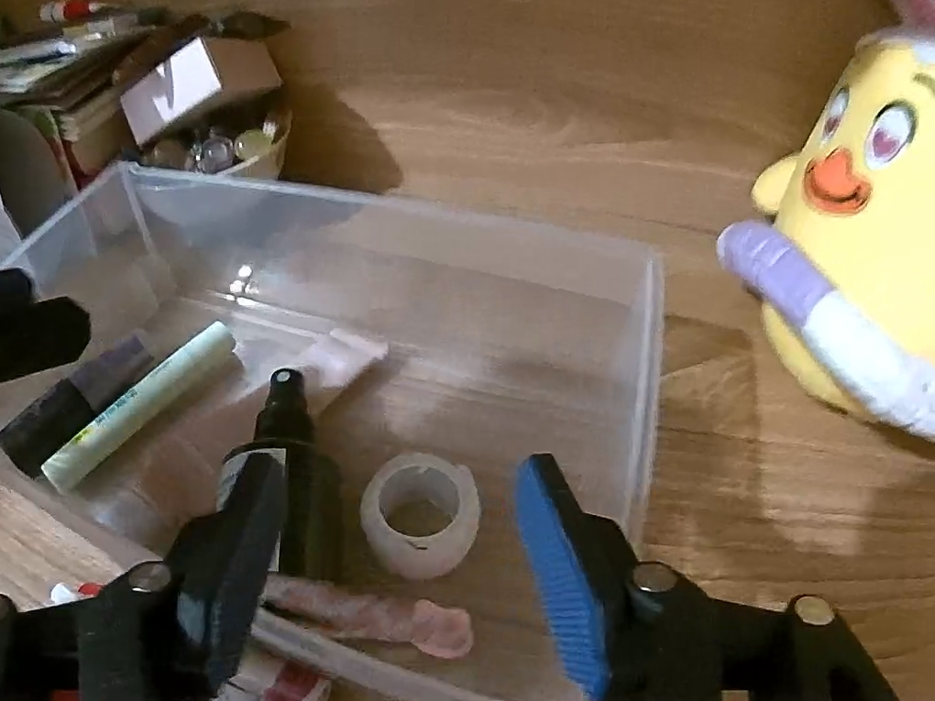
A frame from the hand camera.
**how wide the tape roll at (414,476) is? (Unit: inches) Answer in a sentence.**
To grasp the tape roll at (414,476), the gripper must open about 1.5 inches.

